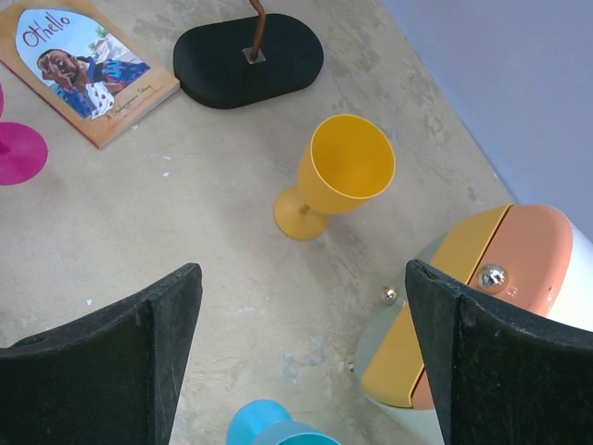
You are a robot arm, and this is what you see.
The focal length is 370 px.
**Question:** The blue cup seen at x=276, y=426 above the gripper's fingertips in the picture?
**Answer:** no

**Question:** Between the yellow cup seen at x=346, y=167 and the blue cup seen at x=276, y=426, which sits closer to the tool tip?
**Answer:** blue cup

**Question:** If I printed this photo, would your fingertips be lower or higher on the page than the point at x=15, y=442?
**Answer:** higher

